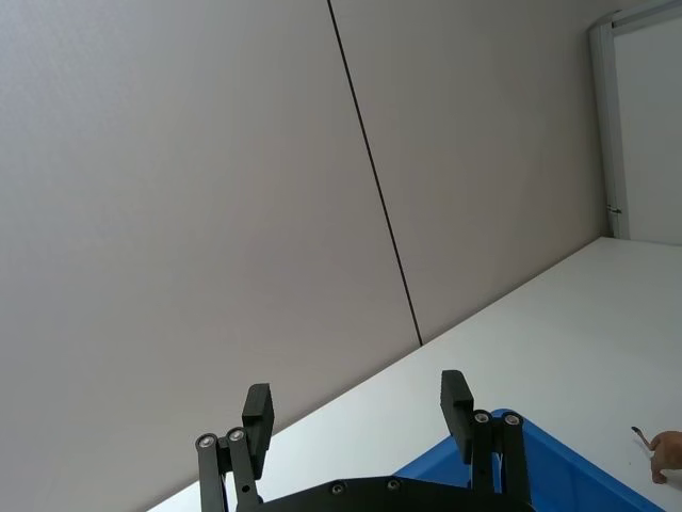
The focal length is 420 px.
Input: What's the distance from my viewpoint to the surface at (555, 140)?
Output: 0.671 metres
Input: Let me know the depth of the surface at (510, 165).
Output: 0.638 metres
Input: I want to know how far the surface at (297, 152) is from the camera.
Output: 0.485 metres
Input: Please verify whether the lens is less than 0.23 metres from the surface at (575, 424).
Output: Nope
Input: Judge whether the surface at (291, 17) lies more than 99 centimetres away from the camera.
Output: Nope
